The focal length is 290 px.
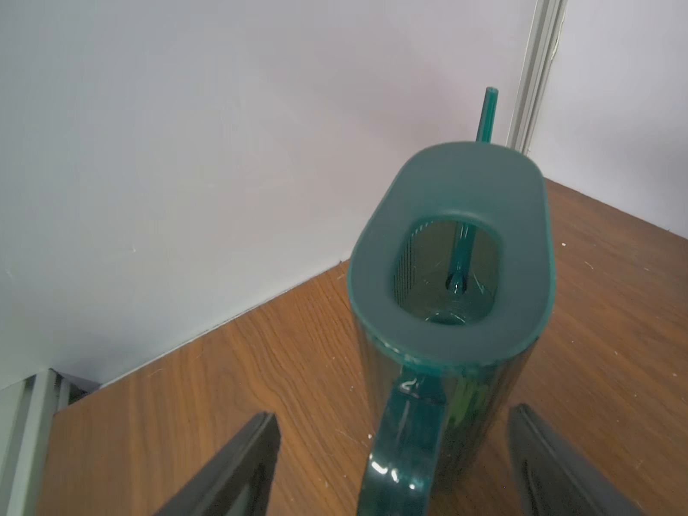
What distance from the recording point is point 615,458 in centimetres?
19.4

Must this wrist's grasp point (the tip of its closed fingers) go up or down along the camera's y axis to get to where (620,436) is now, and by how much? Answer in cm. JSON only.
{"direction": "down", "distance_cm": 8.2}

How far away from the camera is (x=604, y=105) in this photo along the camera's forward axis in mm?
379

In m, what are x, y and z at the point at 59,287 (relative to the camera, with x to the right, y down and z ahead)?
(-0.256, 0.025, 0.304)

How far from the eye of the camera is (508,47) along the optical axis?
420 millimetres

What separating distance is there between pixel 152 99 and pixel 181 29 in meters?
0.059

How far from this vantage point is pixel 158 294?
0.351 meters

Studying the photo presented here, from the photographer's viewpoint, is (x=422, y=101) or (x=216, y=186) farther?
(x=422, y=101)

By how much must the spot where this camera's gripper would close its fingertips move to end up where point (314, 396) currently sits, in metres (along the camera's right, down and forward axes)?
(-0.039, 0.068, 0.179)

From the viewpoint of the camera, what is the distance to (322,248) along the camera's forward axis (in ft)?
1.400

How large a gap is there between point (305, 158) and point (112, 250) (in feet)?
0.689

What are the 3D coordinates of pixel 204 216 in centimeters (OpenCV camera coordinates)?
(-14.7, -4.1, 33.6)

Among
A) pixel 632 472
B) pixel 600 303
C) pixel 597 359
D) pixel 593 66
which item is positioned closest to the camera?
pixel 632 472

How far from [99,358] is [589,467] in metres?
0.437

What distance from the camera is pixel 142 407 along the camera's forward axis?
0.998 ft

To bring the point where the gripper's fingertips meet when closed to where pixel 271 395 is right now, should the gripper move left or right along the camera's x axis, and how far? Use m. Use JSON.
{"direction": "left", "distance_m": 0.079}

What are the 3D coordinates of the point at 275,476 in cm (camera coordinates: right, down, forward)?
(-5.1, 15.8, 23.3)

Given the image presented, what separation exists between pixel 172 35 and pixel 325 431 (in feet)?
1.080

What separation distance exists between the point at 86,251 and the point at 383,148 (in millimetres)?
338

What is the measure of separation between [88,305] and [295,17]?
331 millimetres

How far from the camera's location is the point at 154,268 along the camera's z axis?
1.103 ft

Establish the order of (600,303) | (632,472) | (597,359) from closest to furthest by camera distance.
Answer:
(632,472) < (597,359) < (600,303)

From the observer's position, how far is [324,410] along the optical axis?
0.261 m

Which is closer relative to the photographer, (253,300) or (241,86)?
(241,86)

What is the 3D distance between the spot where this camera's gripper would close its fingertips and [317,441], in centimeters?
17.8

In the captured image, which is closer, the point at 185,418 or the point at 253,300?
the point at 185,418

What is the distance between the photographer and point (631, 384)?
223 mm
